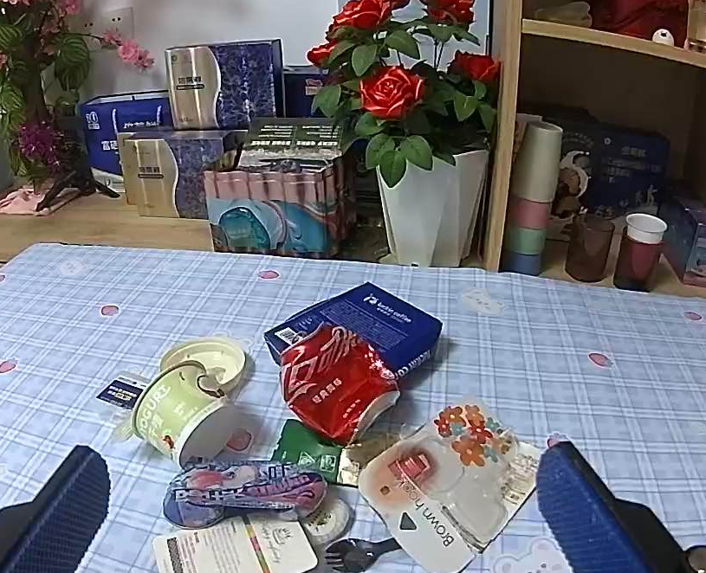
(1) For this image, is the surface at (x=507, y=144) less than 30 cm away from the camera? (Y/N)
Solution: N.
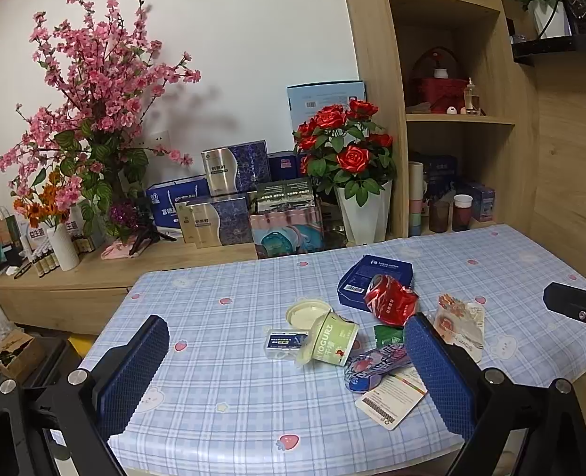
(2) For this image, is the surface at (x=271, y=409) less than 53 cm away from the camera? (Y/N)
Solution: Y.
